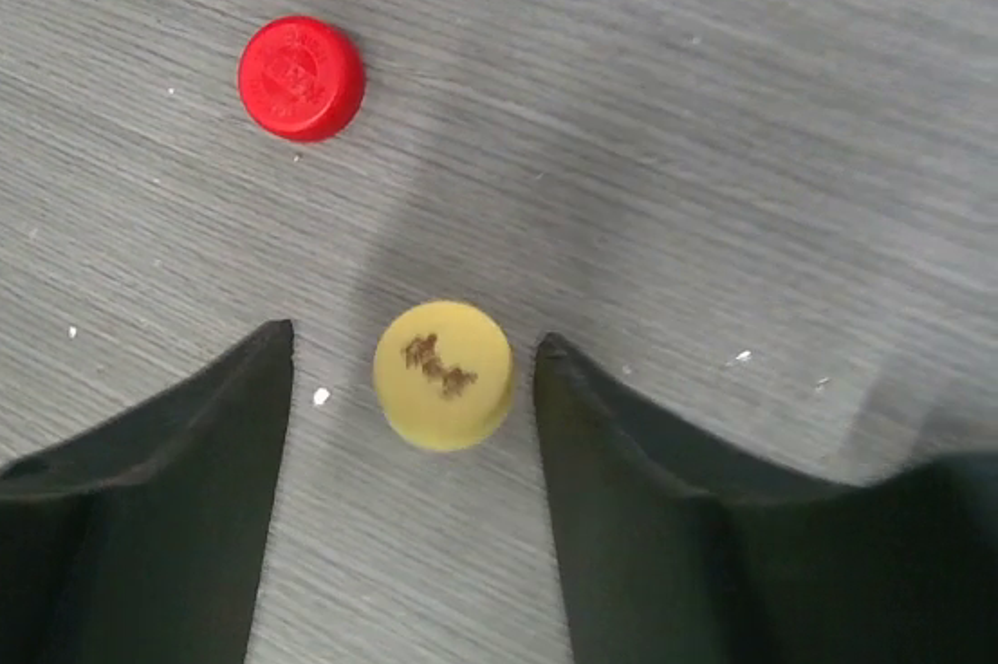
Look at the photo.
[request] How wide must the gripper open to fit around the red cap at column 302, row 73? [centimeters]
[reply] It measures about 3.2 cm.
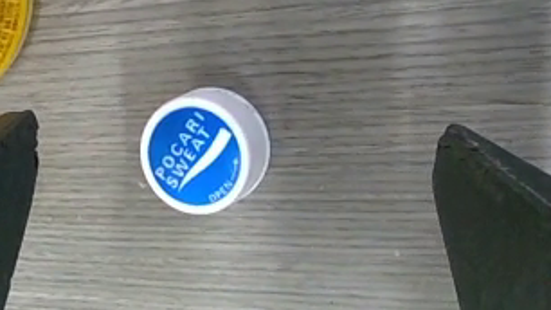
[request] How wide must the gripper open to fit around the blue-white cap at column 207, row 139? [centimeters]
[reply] It measures about 3.2 cm.
